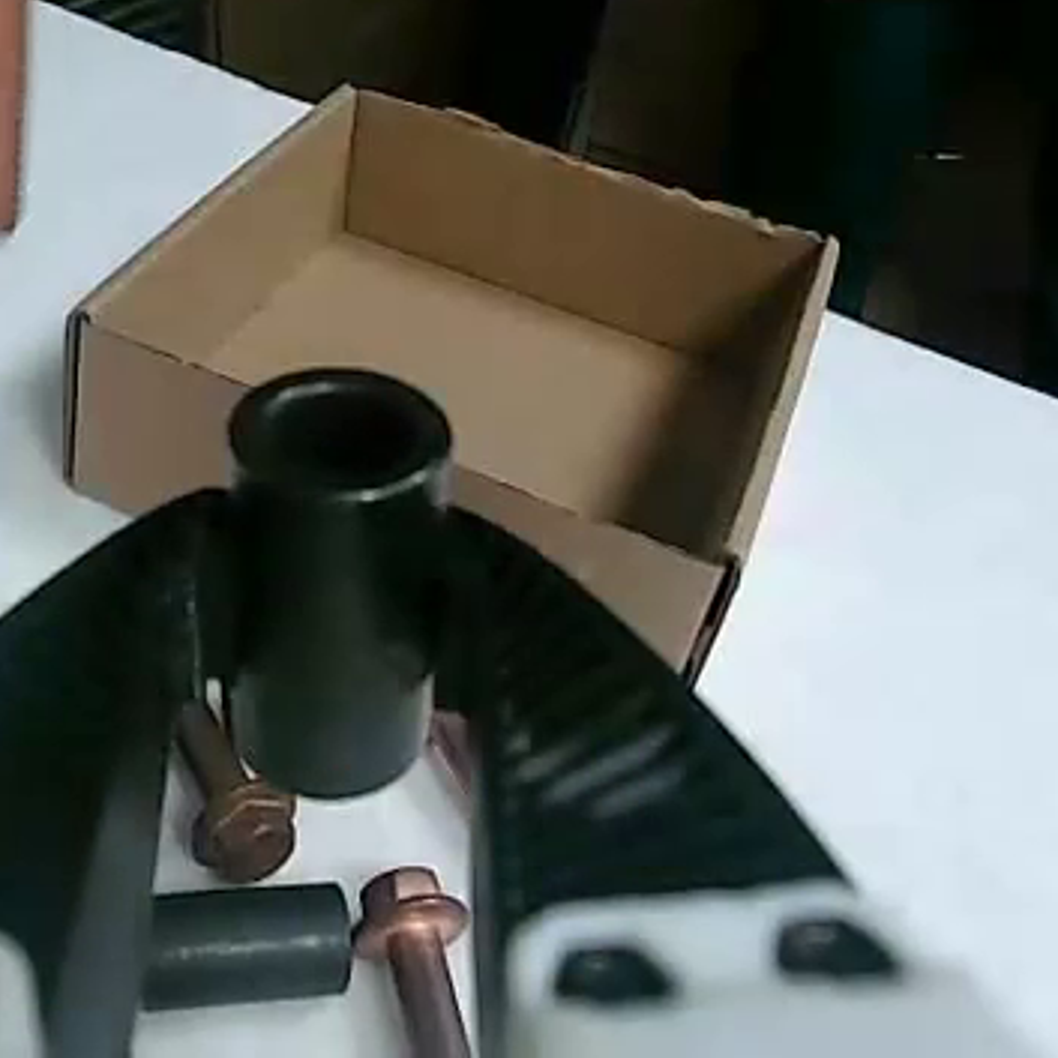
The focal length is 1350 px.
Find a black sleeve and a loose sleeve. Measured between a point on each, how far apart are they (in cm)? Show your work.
Black sleeve: at (343, 523), depth ≈ 12.1 cm
Loose sleeve: at (247, 945), depth ≈ 22.4 cm
Gap across the image ≈ 8.5 cm
Depth gap = 22.4 − 12.1 = 10.3 cm
Distance = √(gap across the image² + depth gap²) = √(8.5² + 10.3²) = 13.4 cm
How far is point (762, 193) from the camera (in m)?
1.00
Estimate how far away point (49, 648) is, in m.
0.11
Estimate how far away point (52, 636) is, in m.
0.11
